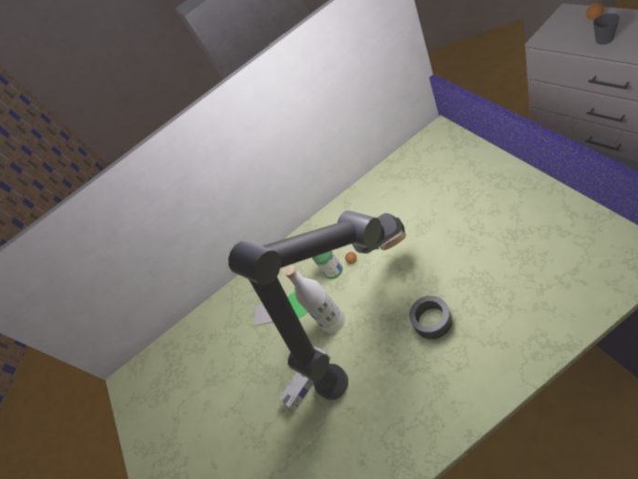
> Who is nearer to the camera, the point at x=491, y=149 or the point at x=409, y=310?
point at x=409, y=310
> Who is nearer to the camera, the point at x=324, y=355 or the bottle at x=329, y=265?
point at x=324, y=355
> Who is nearer to the camera, the point at x=286, y=105 or the point at x=362, y=230?
point at x=362, y=230
> What's the distance to the tile at x=261, y=316 from the camera position, in meters?
1.50
